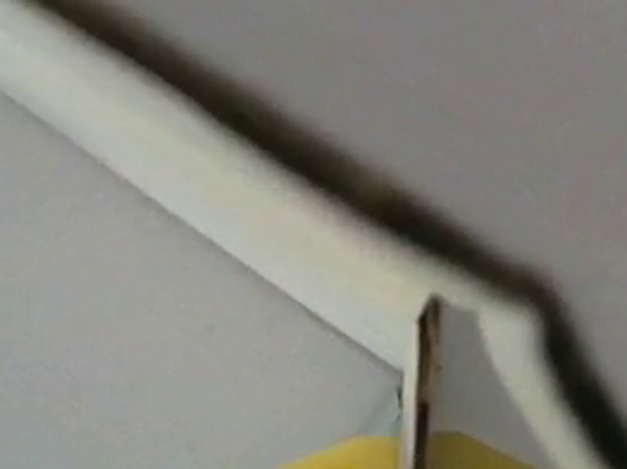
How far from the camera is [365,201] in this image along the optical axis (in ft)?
0.69

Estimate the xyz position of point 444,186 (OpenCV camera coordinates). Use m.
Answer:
(0.029, -0.011, 0.208)

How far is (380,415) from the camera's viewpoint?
0.678 ft

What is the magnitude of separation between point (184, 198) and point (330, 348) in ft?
0.16

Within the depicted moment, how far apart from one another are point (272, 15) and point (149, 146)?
1.68 inches

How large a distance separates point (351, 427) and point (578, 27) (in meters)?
0.10

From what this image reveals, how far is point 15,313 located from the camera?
0.23 m

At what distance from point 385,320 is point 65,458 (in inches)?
3.12

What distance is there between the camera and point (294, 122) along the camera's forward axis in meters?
0.22

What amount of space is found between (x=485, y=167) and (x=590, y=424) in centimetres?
5.9

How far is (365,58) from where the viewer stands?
0.704ft

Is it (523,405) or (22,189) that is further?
(22,189)

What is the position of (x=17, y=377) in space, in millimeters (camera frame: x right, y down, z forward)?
(-68, 33, 226)

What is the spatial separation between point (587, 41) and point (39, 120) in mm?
131

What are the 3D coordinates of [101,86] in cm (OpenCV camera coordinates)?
(-5.1, -3.6, 22.9)

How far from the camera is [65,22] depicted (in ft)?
0.76

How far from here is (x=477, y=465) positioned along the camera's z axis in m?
0.09

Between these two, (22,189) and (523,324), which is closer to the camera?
(523,324)

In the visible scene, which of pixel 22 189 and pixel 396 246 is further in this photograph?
pixel 22 189

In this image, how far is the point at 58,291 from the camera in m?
0.23

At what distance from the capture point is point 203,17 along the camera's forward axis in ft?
0.74
